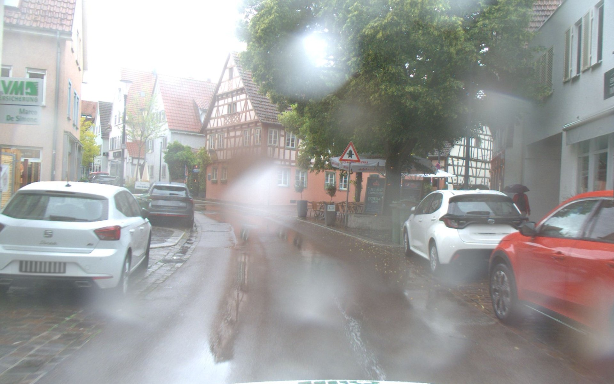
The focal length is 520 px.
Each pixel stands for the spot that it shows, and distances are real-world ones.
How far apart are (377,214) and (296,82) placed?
564 cm

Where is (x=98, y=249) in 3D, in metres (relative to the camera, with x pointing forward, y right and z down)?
(6.27, -2.59, 0.70)

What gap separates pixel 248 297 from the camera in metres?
7.10

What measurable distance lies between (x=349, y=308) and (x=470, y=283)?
1104cm

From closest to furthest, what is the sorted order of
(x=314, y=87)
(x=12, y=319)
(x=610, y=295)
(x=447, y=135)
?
(x=610, y=295)
(x=12, y=319)
(x=447, y=135)
(x=314, y=87)

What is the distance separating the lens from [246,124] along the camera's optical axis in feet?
122

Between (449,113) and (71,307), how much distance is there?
31.8ft

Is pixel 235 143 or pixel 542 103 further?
pixel 235 143

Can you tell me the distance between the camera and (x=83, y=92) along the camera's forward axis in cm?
2741

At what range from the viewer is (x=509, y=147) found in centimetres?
1971

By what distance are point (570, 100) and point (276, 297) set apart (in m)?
11.4

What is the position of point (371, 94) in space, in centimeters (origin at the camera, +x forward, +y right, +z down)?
(1472, 168, -256)

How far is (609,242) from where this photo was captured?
421 cm

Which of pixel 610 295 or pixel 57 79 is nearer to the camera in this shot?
pixel 610 295

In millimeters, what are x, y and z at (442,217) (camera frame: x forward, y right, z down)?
(9148, 2315, 481)

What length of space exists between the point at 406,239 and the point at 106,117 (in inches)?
2788

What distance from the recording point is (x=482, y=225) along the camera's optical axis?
8775mm

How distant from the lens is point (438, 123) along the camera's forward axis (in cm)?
1552

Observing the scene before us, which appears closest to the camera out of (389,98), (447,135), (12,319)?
(12,319)

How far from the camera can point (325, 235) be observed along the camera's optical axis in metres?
15.9

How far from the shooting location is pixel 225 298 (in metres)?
6.96

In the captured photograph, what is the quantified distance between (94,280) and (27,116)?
5.27 m

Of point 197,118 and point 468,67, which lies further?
point 197,118
